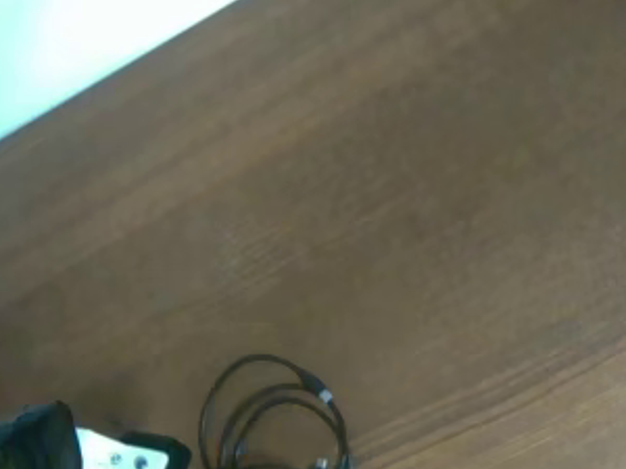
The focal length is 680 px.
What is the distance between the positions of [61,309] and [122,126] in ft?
0.545

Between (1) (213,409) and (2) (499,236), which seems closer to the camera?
(2) (499,236)

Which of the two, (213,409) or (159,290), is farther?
(159,290)

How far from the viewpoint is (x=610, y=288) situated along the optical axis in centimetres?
46.4

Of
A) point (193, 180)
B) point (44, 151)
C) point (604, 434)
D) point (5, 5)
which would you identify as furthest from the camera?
point (44, 151)

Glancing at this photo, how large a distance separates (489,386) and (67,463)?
42.1cm

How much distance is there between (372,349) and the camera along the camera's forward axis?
1.688 ft

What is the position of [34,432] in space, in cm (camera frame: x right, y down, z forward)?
(-3.4, 2.4, 9.1)

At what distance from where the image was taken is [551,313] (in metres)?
0.475

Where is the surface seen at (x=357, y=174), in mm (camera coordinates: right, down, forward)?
(38, -49, 545)

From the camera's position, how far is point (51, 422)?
96 millimetres

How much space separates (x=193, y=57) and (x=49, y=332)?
0.872 feet

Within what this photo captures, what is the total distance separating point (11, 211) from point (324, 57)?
314mm

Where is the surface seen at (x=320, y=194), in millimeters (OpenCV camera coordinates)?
(8, -33, 552)

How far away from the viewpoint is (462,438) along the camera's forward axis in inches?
18.93

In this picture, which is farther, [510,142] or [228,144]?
[228,144]

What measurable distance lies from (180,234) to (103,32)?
184 millimetres

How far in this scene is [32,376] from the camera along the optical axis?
1.990 ft

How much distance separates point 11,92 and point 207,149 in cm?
17.9

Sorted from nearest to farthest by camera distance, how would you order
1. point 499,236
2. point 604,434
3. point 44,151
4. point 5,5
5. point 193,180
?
point 604,434, point 499,236, point 5,5, point 193,180, point 44,151

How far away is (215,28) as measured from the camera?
0.616 m

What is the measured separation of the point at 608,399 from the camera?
1.483 ft

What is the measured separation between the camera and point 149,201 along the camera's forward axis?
0.603m
